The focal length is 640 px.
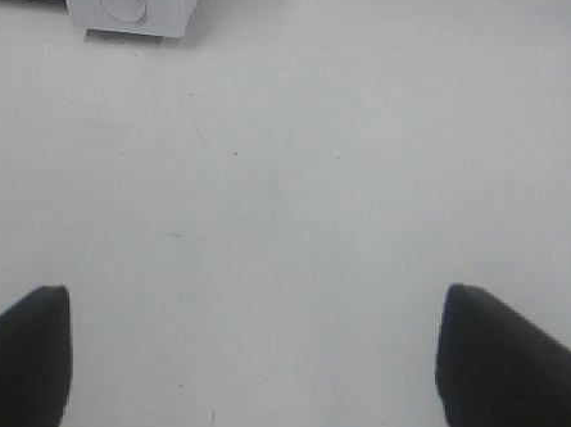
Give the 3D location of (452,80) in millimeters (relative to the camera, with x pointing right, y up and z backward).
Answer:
(137, 110, -530)

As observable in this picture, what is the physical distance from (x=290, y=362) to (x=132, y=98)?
240 millimetres

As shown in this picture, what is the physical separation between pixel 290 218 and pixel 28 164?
0.189 metres

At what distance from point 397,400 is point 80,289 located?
0.198 m

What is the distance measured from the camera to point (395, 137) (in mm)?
487

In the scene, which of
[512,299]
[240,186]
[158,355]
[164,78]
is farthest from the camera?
[164,78]

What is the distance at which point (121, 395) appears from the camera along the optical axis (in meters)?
0.361

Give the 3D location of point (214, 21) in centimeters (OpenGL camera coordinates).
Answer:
(-6.2, 16.9, -55.0)

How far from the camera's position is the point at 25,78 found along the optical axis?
0.493 m

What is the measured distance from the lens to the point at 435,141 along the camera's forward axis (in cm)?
48.9

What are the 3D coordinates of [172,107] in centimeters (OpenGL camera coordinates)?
(-8.7, 8.2, -48.7)

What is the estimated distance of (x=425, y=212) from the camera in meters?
0.449

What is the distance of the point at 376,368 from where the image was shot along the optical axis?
381 millimetres

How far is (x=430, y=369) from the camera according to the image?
38.4 centimetres

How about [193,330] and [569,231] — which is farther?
[569,231]

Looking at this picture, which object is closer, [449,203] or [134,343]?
[134,343]

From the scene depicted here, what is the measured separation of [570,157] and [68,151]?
0.370 m

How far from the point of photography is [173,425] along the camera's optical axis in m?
0.354

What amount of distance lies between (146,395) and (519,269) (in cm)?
24.6

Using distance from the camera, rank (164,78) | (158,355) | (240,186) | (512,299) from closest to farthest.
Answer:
1. (158,355)
2. (512,299)
3. (240,186)
4. (164,78)

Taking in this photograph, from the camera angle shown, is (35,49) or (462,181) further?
(35,49)

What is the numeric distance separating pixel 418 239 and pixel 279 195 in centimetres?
9.8

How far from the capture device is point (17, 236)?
412mm
